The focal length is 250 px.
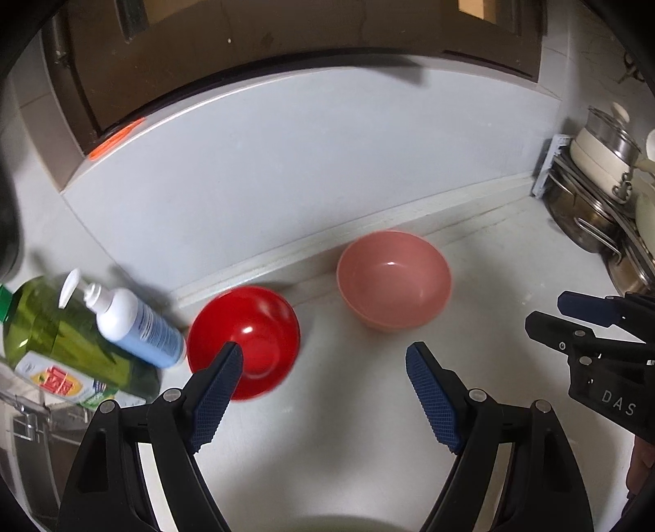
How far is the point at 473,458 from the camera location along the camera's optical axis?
0.143ft

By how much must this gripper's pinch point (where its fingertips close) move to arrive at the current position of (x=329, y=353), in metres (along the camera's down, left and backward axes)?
(0.050, -0.005, -0.139)

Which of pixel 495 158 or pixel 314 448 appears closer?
pixel 314 448

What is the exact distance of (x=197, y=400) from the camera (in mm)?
67

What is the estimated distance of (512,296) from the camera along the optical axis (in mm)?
276

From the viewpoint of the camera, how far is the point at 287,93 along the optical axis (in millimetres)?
161

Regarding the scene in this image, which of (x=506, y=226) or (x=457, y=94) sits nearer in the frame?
(x=457, y=94)

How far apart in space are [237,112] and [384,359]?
0.275m

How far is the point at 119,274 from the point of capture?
0.215m

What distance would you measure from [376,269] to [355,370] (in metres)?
0.124

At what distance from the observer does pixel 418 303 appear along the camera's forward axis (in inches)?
11.01

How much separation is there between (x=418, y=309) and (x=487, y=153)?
261mm

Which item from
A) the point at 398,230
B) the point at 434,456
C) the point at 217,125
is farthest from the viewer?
the point at 398,230

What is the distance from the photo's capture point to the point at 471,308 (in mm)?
277

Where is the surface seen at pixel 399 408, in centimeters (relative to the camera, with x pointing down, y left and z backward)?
(13.4, -7.6, -22.4)

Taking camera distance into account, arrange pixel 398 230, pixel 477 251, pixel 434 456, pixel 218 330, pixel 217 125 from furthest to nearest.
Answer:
pixel 477 251 → pixel 398 230 → pixel 218 330 → pixel 434 456 → pixel 217 125

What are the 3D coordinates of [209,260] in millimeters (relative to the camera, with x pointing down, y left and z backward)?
(-19, 130, -262)

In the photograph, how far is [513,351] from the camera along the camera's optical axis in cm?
23.4

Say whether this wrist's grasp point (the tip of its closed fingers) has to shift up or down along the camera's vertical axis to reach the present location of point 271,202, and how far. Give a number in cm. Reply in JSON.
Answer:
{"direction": "up", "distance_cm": 10.9}

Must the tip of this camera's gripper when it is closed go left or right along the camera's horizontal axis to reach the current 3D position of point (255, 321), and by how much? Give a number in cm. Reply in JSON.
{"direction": "left", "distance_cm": 7.7}

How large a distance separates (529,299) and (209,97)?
1.425ft

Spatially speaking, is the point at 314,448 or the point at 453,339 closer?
the point at 314,448

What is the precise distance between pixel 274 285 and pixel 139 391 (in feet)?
0.736

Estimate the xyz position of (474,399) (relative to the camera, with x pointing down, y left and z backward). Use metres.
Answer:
(0.041, -0.050, -0.066)

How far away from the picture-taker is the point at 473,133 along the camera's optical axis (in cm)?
24.9

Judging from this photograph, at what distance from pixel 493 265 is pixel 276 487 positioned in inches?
15.56

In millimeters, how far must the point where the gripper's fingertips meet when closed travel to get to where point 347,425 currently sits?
147
